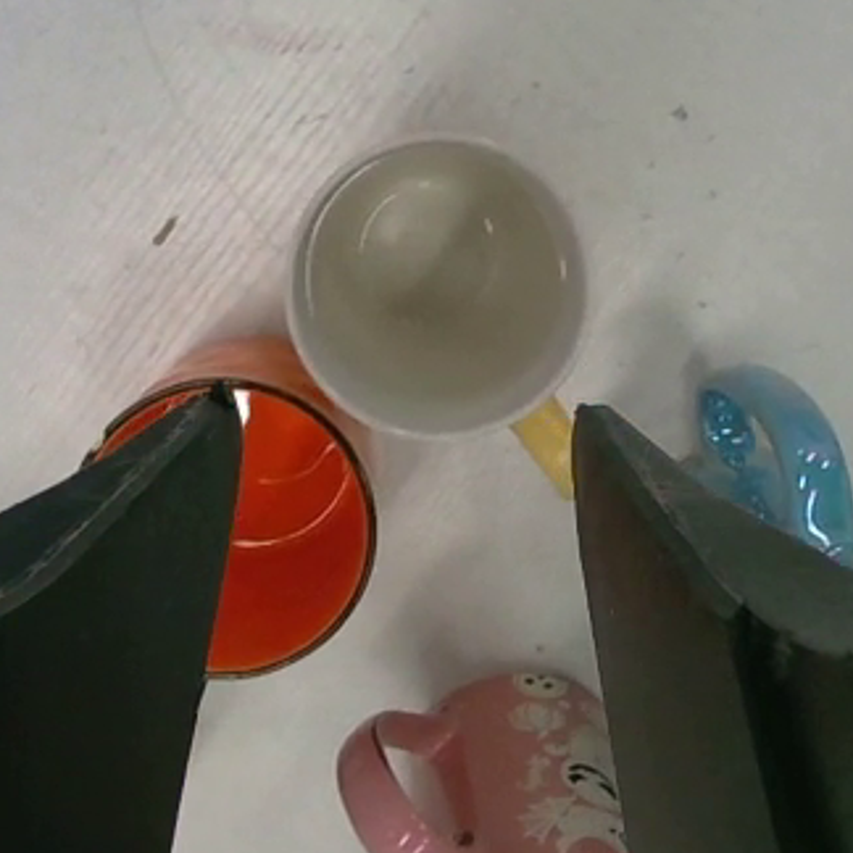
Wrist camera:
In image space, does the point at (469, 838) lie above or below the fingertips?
Below.

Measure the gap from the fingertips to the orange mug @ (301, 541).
235 mm.

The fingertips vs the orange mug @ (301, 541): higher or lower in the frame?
Higher.

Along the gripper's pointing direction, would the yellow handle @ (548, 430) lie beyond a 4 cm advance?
Yes.

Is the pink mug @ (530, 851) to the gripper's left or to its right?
Right.

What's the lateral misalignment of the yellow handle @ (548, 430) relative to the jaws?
Right: 35 mm.

